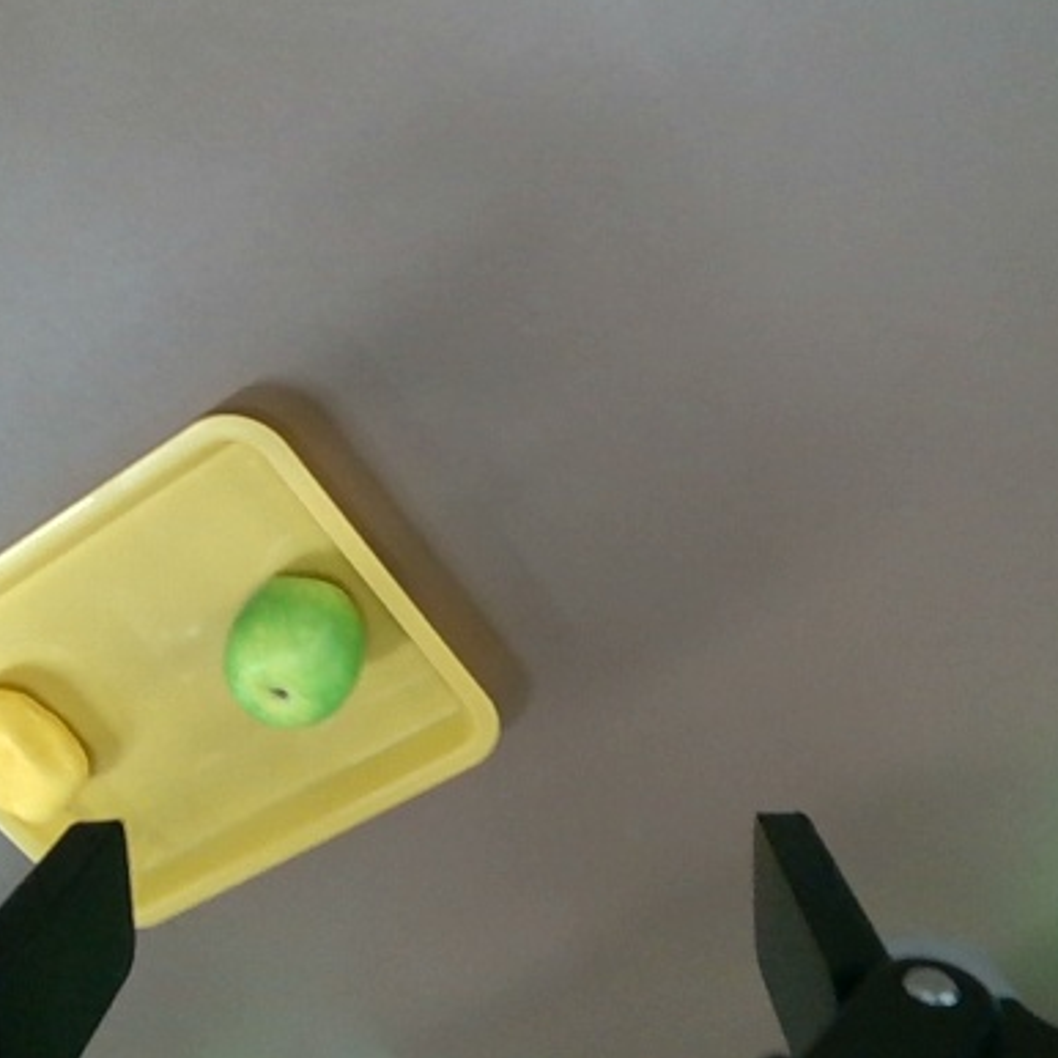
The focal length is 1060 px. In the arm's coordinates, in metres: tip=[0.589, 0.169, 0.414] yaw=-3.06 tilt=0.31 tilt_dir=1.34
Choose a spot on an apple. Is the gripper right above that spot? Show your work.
Apple: at (297, 640)
Spot straight below the gripper: (560, 247)
Error right in the picture ≈ -0.138 m
Error up in the picture ≈ -0.204 m
Picture right, in the arm's axes = (cos(yaw), sin(yaw)) = (cos(-3.06), sin(-3.06)) = (-0.997, -0.082)
Picture up, in the arm's axes = (-sin(yaw), cos(yaw)) = (0.082, -0.997)
Move = error right × picture right + error up × picture up = -0.138 × (-0.997, -0.082) + (-0.204) × (0.082, -0.997) = (0.121, 0.215) m
Goal = tip + move = (0.589, 0.169) + (0.121, 0.215) = (0.710, 0.384) m
Distance to move = √(0.121² + 0.215²) = 0.247 m
Lined up (within 0.02 m)? 0.247 ≥ 0.02, so no
